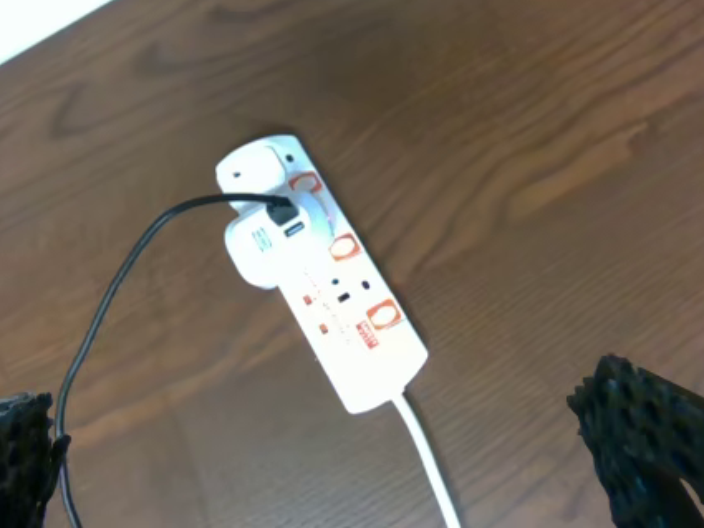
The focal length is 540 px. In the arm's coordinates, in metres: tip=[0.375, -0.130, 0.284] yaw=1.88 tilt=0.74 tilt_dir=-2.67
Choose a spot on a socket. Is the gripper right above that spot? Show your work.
Socket: pixel (322, 273)
Spot straight below the gripper: (360, 402)
Error right in the image ≈ -0.023 m
Error up in the image ≈ 0.084 m
Image right, in the arm's axes = (cos(yaw), sin(yaw)) = (cos(1.88), sin(1.88)) = (-0.304, 0.953)
Image up, in the arm's axes = (-sin(yaw), cos(yaw)) = (-0.953, -0.304)
Move = error right × image right + error up × image up = -0.023 × (-0.304, 0.953) + 0.084 × (-0.953, -0.304) = (-0.073, -0.047) m
New position = tip + move = (0.375, -0.130) + (-0.073, -0.047) = (0.302, -0.177) m
Length of the move = √((-0.073)² + (-0.047)²) = 0.087 m
Lined up (within 0.02 m)? 0.087 ≥ 0.02, so no
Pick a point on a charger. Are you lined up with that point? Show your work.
Charger: pixel (254, 247)
Spot straight below the gripper: (360, 402)
Error right in the image ≈ -0.064 m
Error up in the image ≈ 0.096 m
Image right, in the arm's axes = (cos(yaw), sin(yaw)) = (cos(1.88), sin(1.88)) = (-0.304, 0.953)
Image up, in the arm's axes = (-sin(yaw), cos(yaw)) = (-0.953, -0.304)
Move = error right × image right + error up × image up = -0.064 × (-0.304, 0.953) + 0.096 × (-0.953, -0.304) = (-0.072, -0.090) m
New position = tip + move = (0.375, -0.130) + (-0.072, -0.090) = (0.303, -0.220) m
Length of the move = √((-0.072)² + (-0.090)²) = 0.115 m
Lined up (within 0.02 m)? 0.115 ≥ 0.02, so no
